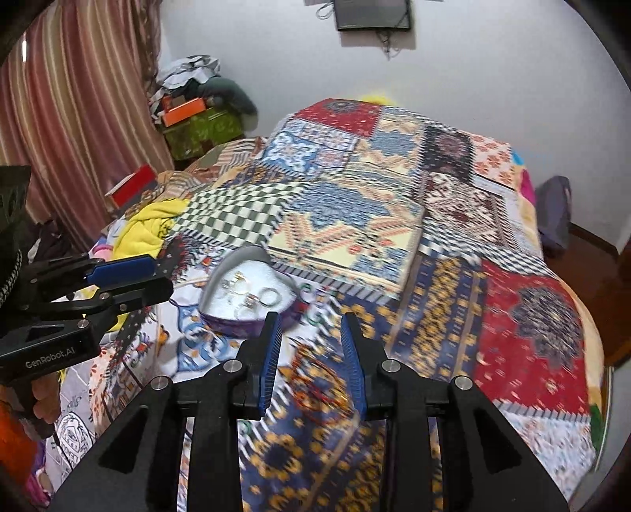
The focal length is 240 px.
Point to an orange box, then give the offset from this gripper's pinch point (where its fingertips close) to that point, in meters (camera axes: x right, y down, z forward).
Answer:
[185,110], offset (-0.763, -0.968, 1.031)

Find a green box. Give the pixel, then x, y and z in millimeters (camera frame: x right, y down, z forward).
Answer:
(201, 131), at (-683, -826, 1298)

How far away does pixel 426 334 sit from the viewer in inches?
7.90

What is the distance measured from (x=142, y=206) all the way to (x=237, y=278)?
794 mm

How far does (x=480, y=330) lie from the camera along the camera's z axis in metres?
0.184

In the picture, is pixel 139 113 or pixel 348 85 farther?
pixel 139 113

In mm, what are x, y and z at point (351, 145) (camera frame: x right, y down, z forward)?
(115, -300, 577)

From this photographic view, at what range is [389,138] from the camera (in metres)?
0.563

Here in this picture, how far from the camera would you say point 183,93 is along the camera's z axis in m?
1.138

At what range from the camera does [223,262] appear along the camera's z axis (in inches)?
10.00

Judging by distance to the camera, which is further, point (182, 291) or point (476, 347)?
point (182, 291)

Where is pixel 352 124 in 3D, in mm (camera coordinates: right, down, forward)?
(124, -379, 598)

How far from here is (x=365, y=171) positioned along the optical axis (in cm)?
51.3

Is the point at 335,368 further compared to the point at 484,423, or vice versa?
the point at 335,368

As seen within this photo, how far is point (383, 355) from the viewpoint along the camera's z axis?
0.087 m

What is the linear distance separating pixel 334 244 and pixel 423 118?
0.615 m

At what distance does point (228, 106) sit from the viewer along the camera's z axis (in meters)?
1.375

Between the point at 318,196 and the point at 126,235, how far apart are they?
0.478 m

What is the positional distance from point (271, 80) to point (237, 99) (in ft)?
0.857
